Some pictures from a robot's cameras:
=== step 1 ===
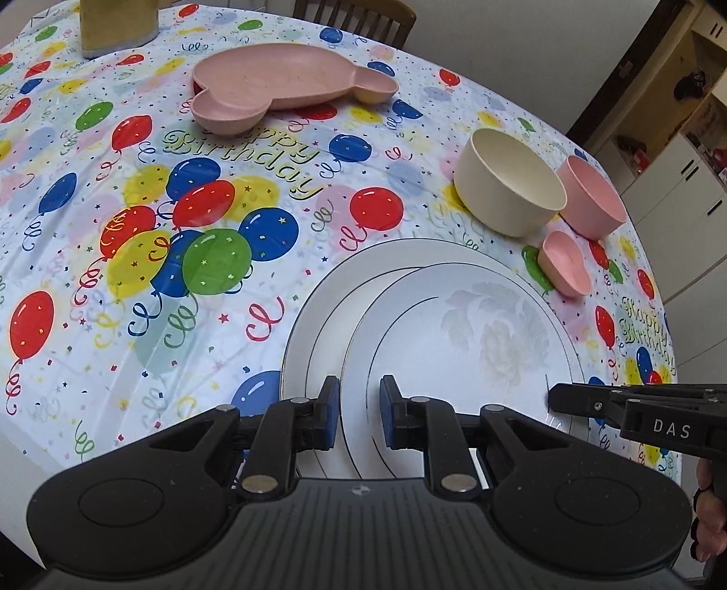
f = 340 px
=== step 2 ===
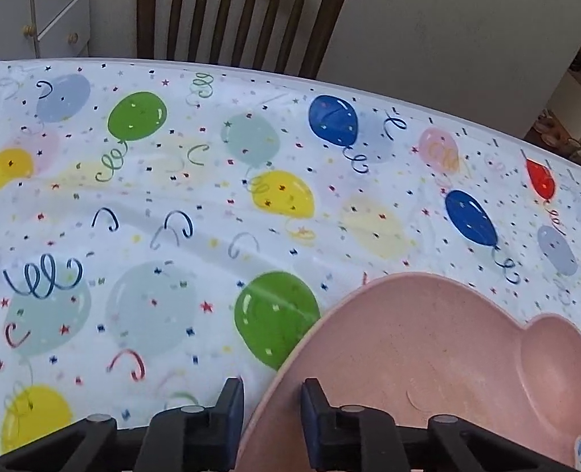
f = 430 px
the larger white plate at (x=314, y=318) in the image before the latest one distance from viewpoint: 17.0cm
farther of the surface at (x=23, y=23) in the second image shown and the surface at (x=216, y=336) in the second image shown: The surface at (x=23, y=23) in the second image shown
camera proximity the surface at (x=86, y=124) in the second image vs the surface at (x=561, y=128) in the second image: The surface at (x=86, y=124) in the second image
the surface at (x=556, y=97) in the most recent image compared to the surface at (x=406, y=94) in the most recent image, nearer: The surface at (x=406, y=94) in the most recent image
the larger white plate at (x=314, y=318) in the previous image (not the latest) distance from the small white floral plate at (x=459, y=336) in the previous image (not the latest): 8.4cm
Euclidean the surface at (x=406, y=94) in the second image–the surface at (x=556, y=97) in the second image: 202.5cm
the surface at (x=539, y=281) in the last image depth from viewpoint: 27.1cm
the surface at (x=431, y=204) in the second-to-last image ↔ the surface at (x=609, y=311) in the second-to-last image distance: 23.2cm
